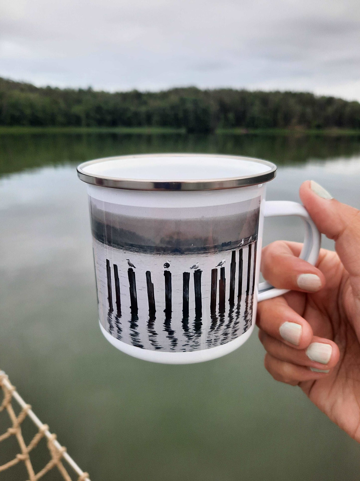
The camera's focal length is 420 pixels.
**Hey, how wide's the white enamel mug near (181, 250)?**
8.6 centimetres.

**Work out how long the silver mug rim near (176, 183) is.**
7.5 centimetres.

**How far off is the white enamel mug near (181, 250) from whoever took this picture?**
16.5 centimetres.

